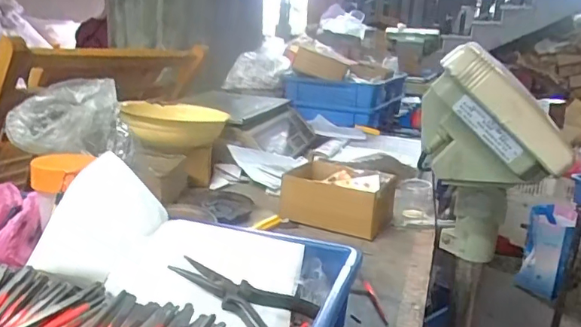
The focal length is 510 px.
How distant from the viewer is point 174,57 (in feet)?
3.638

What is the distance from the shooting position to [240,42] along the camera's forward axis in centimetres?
139.2

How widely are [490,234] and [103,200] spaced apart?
44.4 centimetres

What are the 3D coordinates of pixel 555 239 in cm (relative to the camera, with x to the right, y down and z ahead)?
(92.8, 26.4, 177.1)

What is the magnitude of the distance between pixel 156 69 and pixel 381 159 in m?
0.614

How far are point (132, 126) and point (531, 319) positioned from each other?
5.051 ft

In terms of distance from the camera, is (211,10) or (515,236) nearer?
(211,10)

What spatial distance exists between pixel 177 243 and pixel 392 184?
0.368 meters

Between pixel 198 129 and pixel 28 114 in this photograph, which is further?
pixel 198 129

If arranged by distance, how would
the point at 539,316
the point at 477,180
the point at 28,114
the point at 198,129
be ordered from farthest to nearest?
the point at 539,316
the point at 198,129
the point at 28,114
the point at 477,180

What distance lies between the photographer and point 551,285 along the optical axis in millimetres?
1823

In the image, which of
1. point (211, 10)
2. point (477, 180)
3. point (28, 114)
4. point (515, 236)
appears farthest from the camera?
point (515, 236)

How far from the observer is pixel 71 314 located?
0.392 m

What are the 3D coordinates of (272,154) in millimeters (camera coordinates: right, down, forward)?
(-35, -17, 1015)

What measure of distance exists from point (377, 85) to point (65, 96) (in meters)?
0.857

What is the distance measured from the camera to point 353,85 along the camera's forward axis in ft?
4.508

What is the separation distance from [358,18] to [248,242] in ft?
5.429

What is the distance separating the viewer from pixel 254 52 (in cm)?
143.9

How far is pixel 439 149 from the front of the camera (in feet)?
1.834

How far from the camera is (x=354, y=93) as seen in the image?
1.363 metres

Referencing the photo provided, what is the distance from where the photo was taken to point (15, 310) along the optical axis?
0.390 m

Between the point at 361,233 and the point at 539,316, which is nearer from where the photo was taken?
the point at 361,233

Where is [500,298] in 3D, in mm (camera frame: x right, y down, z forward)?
(755, 487, 1825)
